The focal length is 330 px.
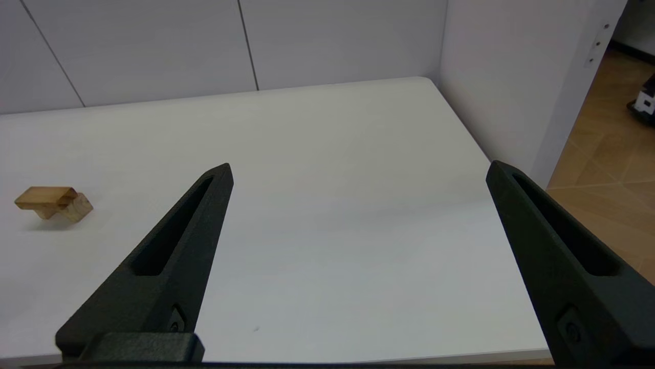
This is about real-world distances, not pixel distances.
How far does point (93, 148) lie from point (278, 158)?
0.33 metres

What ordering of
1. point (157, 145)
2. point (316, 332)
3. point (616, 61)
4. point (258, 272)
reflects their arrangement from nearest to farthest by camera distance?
point (316, 332) < point (258, 272) < point (157, 145) < point (616, 61)

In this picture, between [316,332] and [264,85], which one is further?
[264,85]

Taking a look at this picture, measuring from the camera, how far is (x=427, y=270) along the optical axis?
0.31m

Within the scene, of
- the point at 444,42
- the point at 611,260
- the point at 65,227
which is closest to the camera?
the point at 611,260

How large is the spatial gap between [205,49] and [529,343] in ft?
2.23

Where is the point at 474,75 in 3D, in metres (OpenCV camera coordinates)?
(0.226, -0.173, 0.510)

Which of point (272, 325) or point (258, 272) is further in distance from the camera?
point (258, 272)

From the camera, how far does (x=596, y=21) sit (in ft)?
0.87

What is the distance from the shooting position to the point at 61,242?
1.264ft

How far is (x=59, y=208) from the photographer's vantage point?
392 mm

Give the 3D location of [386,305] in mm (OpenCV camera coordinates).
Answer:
(51, 104, 290)

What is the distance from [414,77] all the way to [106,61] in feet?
2.05

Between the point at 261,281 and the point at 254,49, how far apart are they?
1.629 ft

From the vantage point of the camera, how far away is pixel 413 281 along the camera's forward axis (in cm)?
30.6

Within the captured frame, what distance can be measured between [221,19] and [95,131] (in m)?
0.31

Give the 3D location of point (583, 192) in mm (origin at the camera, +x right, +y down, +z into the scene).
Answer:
(1172, 28, 1509)

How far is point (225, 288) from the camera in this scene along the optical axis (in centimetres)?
31.7

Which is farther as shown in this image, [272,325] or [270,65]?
[270,65]

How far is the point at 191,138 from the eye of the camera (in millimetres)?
562

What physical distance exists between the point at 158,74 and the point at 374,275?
2.023 feet

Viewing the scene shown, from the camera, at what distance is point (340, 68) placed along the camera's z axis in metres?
0.68

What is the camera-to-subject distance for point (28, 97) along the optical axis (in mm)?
696
